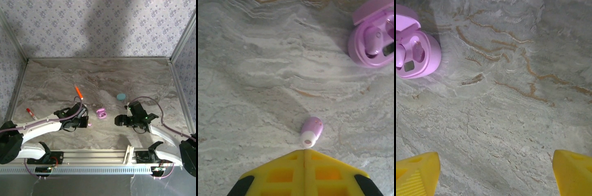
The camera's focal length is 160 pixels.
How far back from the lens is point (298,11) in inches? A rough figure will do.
Somewhere near 5 in.
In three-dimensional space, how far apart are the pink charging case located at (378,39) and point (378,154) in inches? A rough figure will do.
Around 4 in.
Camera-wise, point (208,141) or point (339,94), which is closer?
Point (208,141) is nearer the lens.
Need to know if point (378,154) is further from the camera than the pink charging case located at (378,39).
Yes.
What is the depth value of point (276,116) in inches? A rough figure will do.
The camera is 5 in from point (276,116).
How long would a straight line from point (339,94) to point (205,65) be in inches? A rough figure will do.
About 4 in, straight-line.
